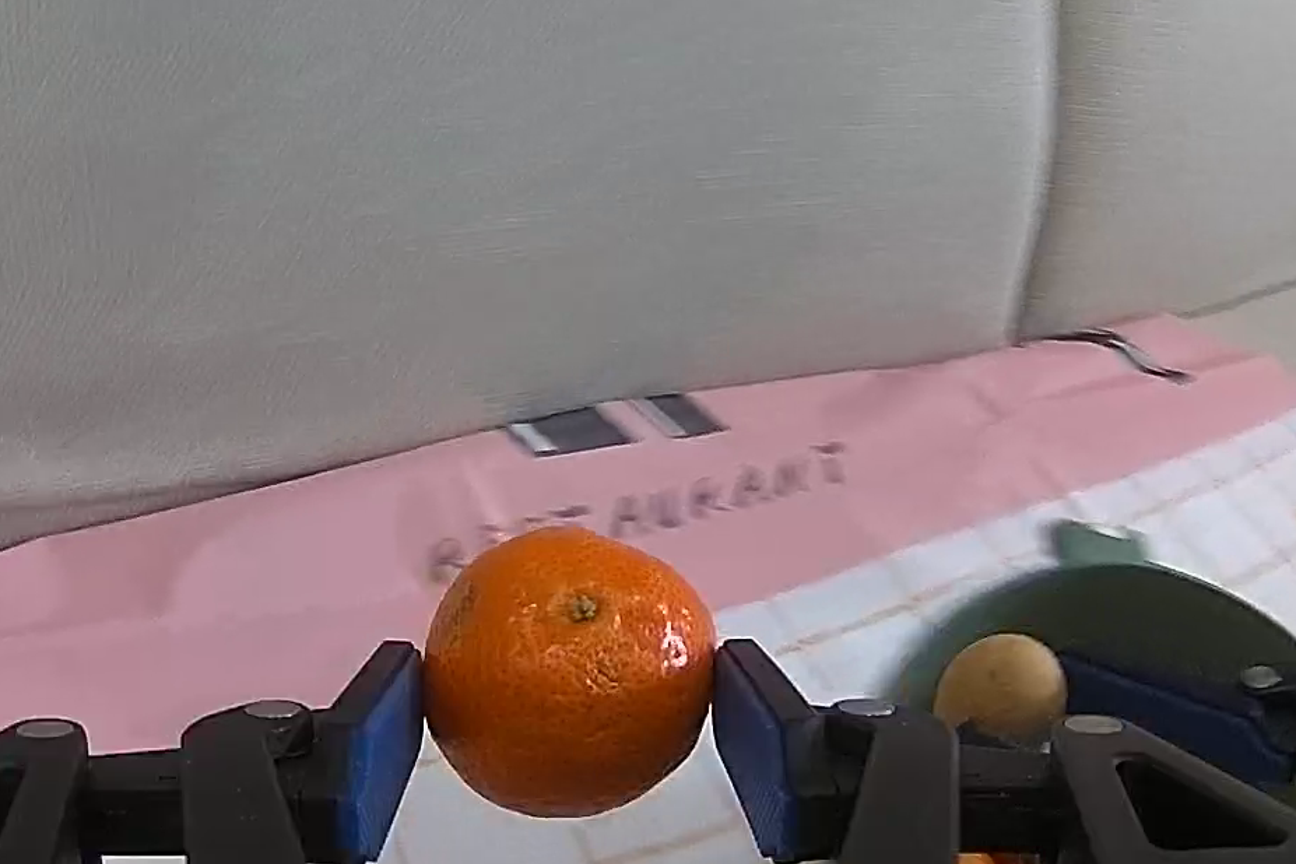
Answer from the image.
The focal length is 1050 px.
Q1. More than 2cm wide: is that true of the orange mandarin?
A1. yes

